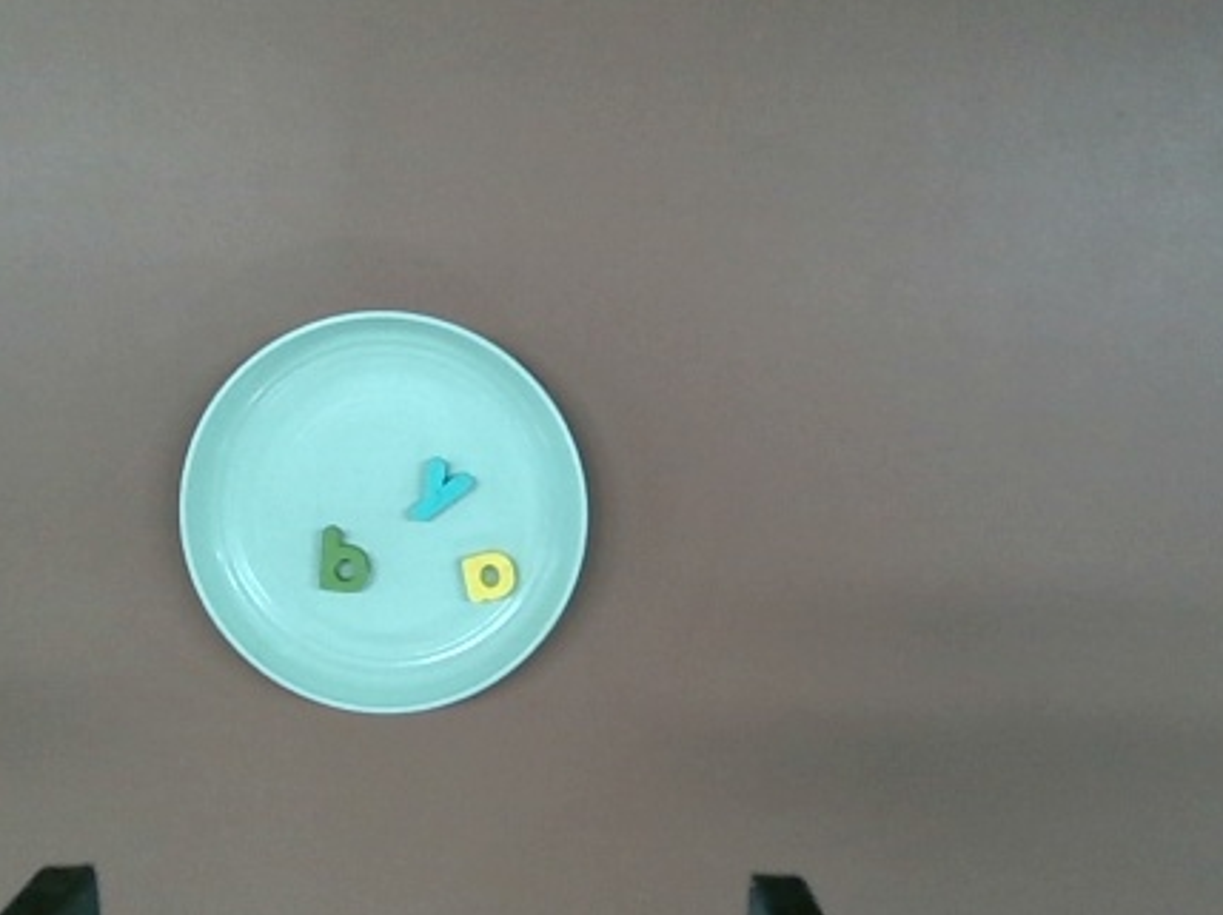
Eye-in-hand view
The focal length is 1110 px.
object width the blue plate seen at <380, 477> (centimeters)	19.8
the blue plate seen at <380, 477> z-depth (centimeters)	55.4
